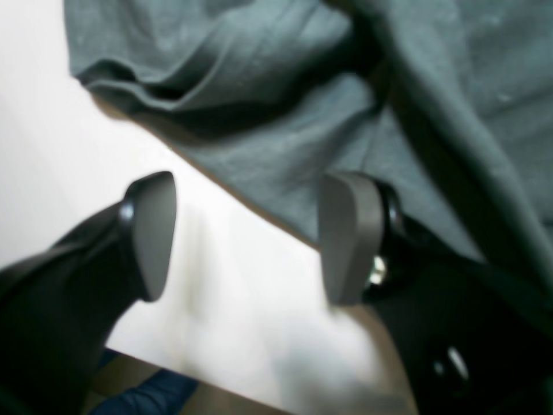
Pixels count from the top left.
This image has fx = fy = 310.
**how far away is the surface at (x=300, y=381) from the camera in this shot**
13.6 centimeters

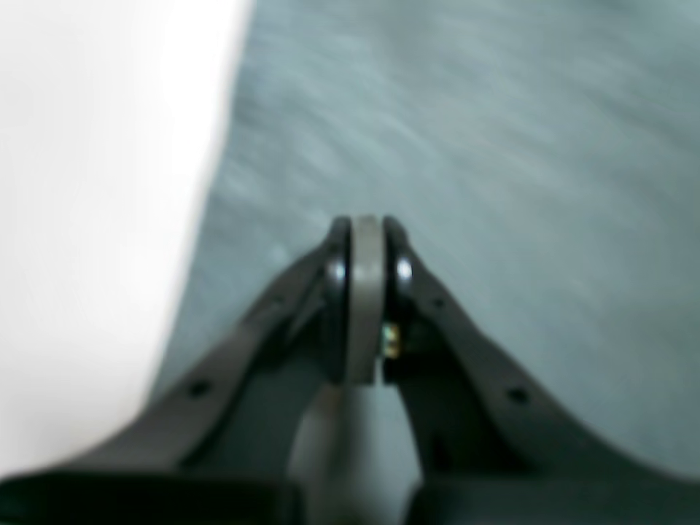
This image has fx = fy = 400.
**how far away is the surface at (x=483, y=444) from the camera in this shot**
6.2 centimeters

